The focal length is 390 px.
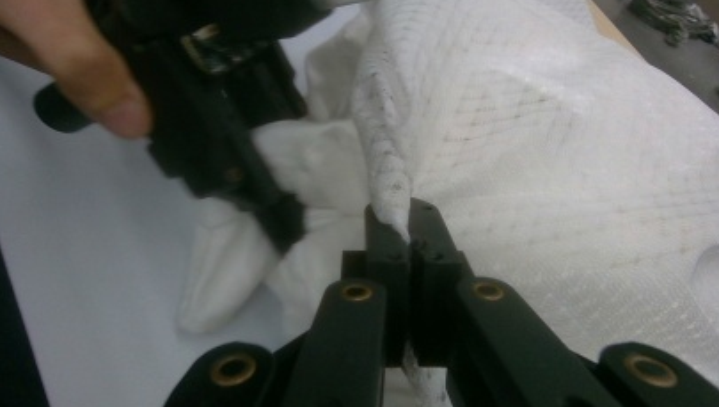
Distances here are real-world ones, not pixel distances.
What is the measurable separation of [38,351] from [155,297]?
52mm

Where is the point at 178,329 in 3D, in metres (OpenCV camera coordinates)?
(-0.092, 0.064, 0.195)

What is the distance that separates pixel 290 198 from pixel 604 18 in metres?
0.456

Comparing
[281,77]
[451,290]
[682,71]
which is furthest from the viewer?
[682,71]

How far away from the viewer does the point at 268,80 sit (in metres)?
0.177

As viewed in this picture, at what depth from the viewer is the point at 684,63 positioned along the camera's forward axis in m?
1.541

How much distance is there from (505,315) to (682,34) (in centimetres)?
206.2

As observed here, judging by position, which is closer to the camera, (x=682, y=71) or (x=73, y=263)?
(x=73, y=263)

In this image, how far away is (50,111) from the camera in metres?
0.173

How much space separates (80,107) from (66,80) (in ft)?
0.034

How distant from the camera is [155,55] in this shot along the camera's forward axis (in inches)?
4.75

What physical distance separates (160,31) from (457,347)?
12.2 centimetres

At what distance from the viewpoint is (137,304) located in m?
0.195

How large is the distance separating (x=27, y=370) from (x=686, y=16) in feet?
7.027

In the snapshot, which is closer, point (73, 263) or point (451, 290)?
point (451, 290)

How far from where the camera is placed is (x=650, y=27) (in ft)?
5.197

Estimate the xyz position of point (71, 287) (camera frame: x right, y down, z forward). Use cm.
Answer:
(-14.3, 4.1, 19.1)

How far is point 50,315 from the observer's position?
0.606 feet

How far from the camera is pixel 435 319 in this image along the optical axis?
3.09 inches

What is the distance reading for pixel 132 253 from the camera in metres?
0.204

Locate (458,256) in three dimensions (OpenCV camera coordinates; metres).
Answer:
(0.020, 0.011, 0.079)

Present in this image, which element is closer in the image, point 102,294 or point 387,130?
point 387,130

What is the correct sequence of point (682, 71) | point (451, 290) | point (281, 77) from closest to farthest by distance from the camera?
point (451, 290) < point (281, 77) < point (682, 71)
